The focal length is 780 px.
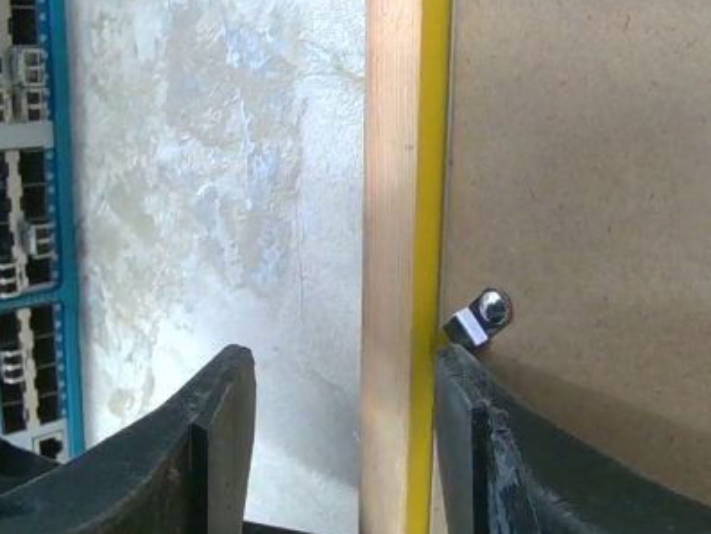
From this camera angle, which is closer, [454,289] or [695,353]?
[695,353]

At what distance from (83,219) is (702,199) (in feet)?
0.851

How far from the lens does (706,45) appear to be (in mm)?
109

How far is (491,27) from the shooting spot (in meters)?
0.135

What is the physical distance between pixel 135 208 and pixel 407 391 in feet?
0.514

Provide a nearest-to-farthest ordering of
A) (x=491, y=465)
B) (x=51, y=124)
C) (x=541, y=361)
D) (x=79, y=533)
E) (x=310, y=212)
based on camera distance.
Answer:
1. (x=79, y=533)
2. (x=491, y=465)
3. (x=541, y=361)
4. (x=310, y=212)
5. (x=51, y=124)

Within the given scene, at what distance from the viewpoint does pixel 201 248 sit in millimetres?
247

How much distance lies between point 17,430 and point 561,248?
0.943ft

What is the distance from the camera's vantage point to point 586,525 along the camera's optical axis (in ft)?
0.207

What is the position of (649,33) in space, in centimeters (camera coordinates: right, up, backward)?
(4.3, 3.4, -11.5)

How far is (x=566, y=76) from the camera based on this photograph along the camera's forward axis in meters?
0.126

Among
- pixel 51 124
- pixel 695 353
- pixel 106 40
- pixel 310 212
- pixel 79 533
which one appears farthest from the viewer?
pixel 51 124

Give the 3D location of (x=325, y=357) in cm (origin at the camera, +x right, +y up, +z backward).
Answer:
(-0.8, -2.4, -20.7)

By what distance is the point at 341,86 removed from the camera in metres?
0.185

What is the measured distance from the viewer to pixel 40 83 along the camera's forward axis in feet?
0.977

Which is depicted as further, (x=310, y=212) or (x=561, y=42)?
(x=310, y=212)

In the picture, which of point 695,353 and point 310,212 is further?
point 310,212

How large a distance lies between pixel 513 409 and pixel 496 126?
0.176ft

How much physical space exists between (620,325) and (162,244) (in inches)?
7.10

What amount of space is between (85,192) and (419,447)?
20.4 centimetres

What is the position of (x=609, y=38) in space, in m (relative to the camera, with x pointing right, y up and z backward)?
(0.039, 0.035, -0.119)

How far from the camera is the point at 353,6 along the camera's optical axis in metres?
0.177

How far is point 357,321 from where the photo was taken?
0.636ft
